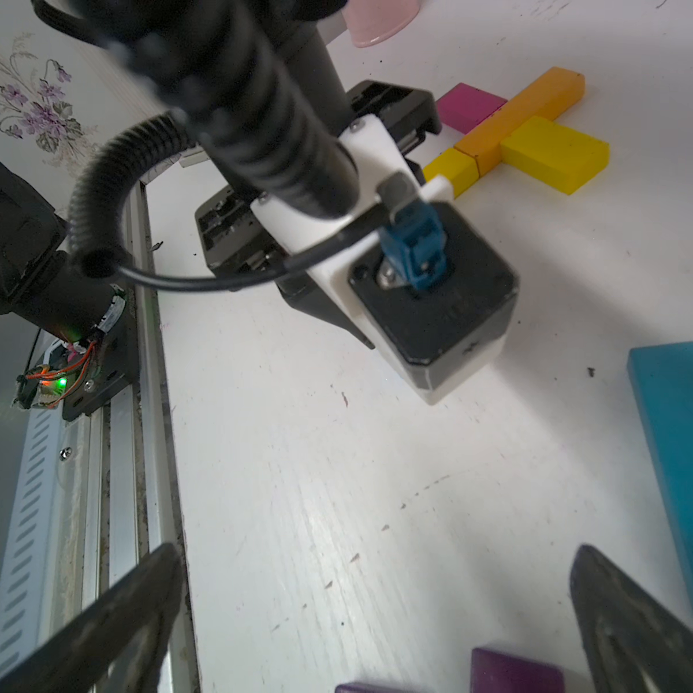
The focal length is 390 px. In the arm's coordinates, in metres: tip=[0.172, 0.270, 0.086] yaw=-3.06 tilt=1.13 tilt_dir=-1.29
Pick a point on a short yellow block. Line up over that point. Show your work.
Short yellow block: pixel (454, 164)
Where the gripper would land: (446, 598)
Offset right in the image ~ 0.036 m
Offset up in the image ~ 0.237 m
Image right, in the arm's axes = (cos(yaw), sin(yaw)) = (cos(-3.06), sin(-3.06)) = (-0.997, -0.082)
Image up, in the arm's axes = (-sin(yaw), cos(yaw)) = (0.082, -0.997)
Move = offset right * image right + offset up * image up = 0.036 * (-0.997, -0.082) + 0.237 * (0.082, -0.997) = (-0.016, -0.239) m
Goal = tip + move = (0.172, 0.270) + (-0.016, -0.239) = (0.156, 0.031) m
Length of the move = sqrt((-0.016)**2 + (-0.239)**2) = 0.240 m
Lined up to begin with (within 0.02 m)? 0.240 >= 0.02, so no
